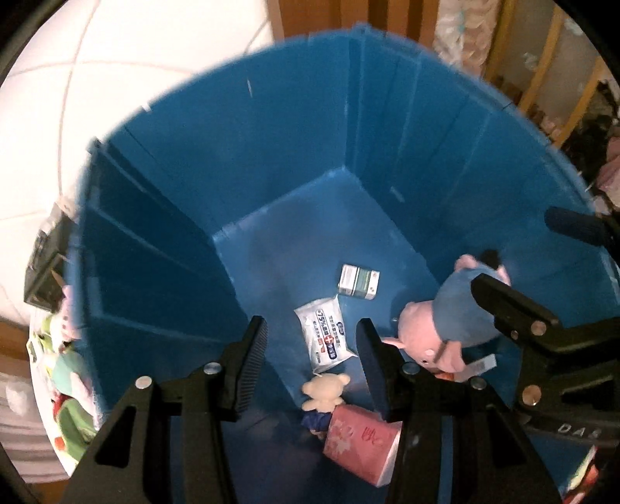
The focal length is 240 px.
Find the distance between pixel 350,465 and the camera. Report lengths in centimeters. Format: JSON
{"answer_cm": 21.6}

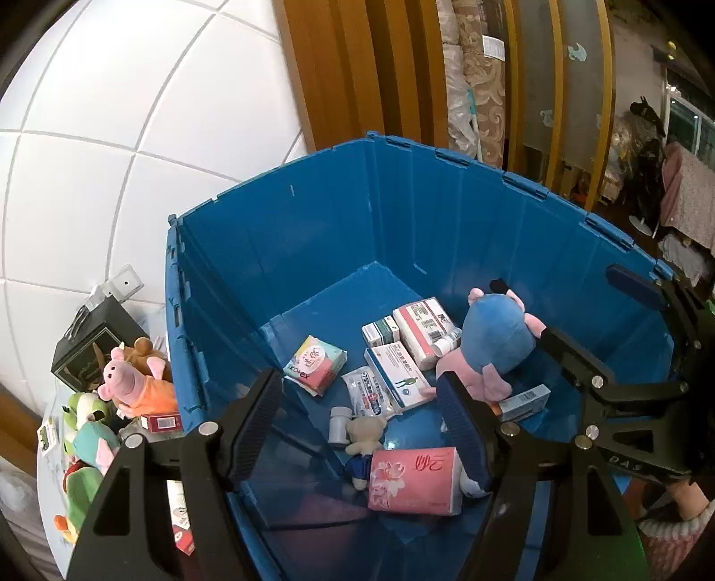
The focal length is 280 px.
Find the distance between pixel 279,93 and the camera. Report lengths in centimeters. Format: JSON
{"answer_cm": 48.8}

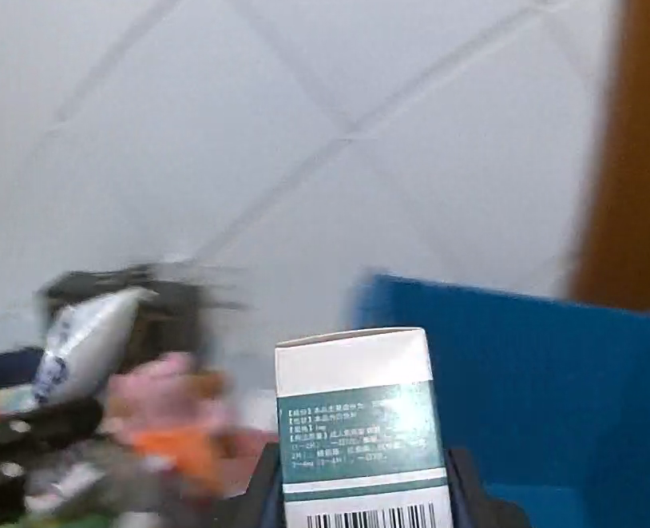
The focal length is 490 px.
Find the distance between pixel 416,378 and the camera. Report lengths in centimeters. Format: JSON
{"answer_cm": 10.1}

